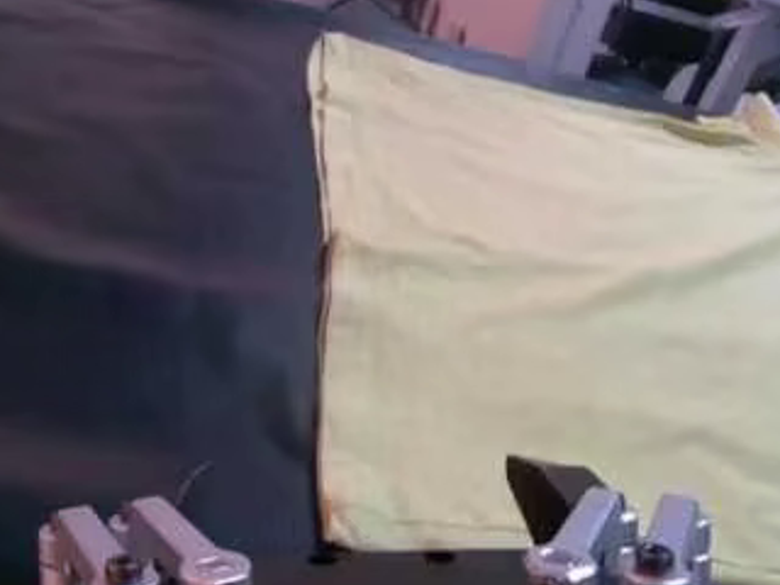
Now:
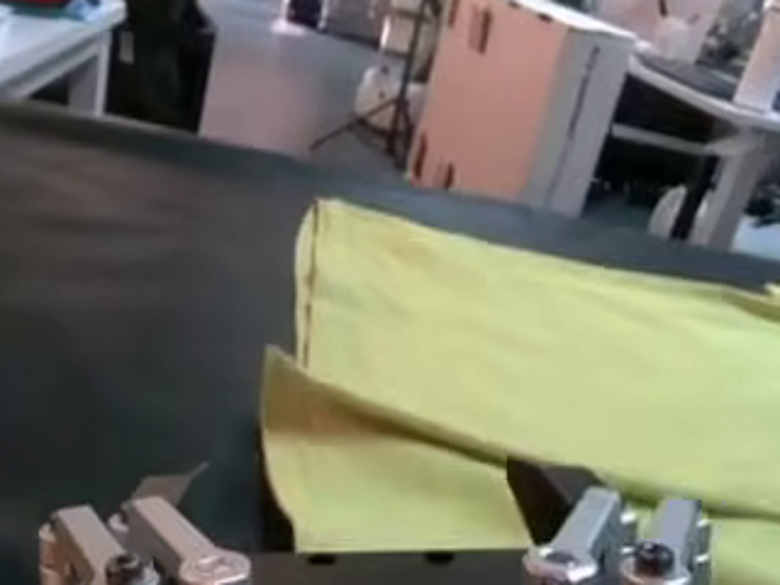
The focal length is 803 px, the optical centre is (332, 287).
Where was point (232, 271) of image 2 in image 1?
[260, 99]
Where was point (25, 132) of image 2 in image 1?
out of view
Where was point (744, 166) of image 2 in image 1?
[751, 42]
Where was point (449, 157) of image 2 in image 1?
[461, 21]
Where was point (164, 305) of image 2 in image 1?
[206, 121]
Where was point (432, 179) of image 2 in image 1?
[444, 39]
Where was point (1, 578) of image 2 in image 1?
[105, 287]
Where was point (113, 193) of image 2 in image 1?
[156, 31]
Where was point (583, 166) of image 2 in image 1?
[588, 35]
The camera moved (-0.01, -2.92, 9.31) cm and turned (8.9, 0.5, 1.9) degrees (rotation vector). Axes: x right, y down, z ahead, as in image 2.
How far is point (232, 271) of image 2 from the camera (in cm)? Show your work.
In image 1: (260, 99)
Lens distortion: small
With the camera's turn undone = (260, 99) rotated by (-8.9, -0.5, -1.9) degrees = (251, 229)
Disparity in y = 229 − 271 = -42 px
Pixels from centre = 229 − 287 = -58 px
Depth = (focal length × move down − pixels from centre × move ahead) ÷ disparity = (803 × (-2.92) − (-58) × 9.31) ÷ (-42) = (-2344.76 − (-539.98)) ÷ (-42) = -1804.78 ÷ (-42) = 43.0 cm
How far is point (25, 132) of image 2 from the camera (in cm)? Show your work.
In image 1: out of view, so can't triangulate
Depth by eye ≈ 54.0 cm
